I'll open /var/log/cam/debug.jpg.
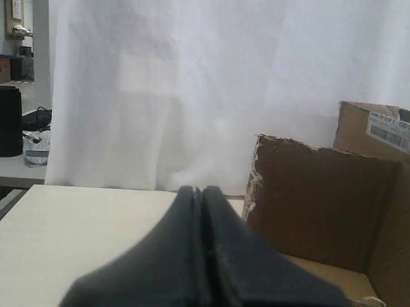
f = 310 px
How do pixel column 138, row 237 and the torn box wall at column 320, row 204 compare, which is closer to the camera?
The torn box wall at column 320, row 204
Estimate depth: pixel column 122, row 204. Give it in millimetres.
Approx. 642 millimeters
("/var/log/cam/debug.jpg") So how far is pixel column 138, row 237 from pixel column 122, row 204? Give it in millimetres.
Approx. 117 millimeters
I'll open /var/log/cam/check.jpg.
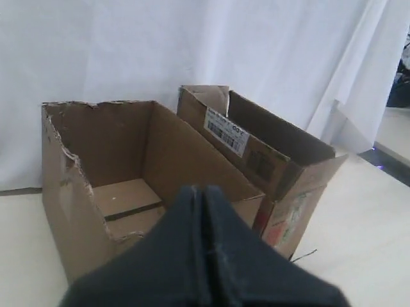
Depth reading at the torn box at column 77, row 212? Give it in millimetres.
Approx. 397 millimeters
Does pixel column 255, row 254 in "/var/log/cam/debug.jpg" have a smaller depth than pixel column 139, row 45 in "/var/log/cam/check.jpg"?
Yes
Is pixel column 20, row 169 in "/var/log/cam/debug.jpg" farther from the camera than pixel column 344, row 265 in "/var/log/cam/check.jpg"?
Yes
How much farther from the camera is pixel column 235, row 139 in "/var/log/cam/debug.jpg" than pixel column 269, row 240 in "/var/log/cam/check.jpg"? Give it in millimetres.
218 millimeters
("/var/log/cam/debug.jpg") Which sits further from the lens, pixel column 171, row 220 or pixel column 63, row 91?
Pixel column 63, row 91
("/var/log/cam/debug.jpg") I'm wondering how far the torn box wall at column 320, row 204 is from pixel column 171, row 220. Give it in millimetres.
Approx. 433 millimeters
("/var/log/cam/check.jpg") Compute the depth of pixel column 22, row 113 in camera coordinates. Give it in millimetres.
Approx. 564 millimeters
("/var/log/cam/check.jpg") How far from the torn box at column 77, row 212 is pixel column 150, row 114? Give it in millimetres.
Approx. 289 millimeters
